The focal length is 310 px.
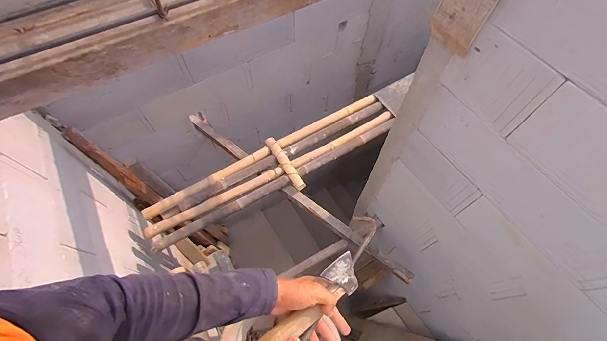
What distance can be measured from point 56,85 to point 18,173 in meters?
0.982

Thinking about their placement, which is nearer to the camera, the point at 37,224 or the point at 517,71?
the point at 517,71

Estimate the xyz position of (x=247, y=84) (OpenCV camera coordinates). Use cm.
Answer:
(-34.0, -52.5, 188.2)

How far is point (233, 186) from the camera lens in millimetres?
1665

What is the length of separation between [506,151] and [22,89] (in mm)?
930

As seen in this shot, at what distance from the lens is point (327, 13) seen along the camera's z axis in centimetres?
175.6

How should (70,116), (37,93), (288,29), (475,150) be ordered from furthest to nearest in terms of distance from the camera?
(288,29) > (70,116) > (475,150) > (37,93)

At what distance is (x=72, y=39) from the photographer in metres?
0.303

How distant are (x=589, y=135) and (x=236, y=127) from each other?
1849mm

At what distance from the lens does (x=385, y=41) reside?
2251 millimetres

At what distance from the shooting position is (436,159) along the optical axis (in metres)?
1.020

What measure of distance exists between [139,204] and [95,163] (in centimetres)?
48.5

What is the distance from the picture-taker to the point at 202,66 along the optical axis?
61.07 inches

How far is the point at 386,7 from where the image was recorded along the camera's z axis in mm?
1949

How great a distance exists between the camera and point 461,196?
1.011 m

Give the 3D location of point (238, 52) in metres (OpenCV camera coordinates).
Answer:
(-0.339, -0.616, 1.623)

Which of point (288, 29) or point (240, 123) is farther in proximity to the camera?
point (240, 123)

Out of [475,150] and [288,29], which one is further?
[288,29]

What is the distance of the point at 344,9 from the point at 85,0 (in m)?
1.707

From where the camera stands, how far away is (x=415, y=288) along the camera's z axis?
68.05 inches

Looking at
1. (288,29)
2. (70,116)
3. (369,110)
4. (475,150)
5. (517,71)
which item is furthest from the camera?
(369,110)

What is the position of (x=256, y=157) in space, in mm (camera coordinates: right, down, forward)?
(-263, -76, 1745)

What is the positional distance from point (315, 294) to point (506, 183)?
0.691 m
